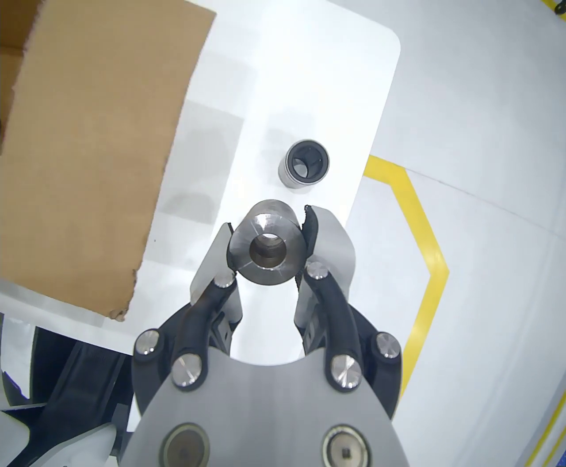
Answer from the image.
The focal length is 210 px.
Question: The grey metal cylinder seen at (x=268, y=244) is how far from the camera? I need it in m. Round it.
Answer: 0.11 metres

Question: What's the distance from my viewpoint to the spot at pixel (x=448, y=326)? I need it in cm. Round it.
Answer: 102 centimetres

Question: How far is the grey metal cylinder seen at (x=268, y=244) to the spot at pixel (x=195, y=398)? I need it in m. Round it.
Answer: 0.07 metres

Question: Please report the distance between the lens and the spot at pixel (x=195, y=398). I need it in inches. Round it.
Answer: 2 inches

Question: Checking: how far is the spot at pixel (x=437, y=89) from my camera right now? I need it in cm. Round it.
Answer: 98 centimetres

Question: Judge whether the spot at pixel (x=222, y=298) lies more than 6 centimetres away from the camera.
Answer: Yes

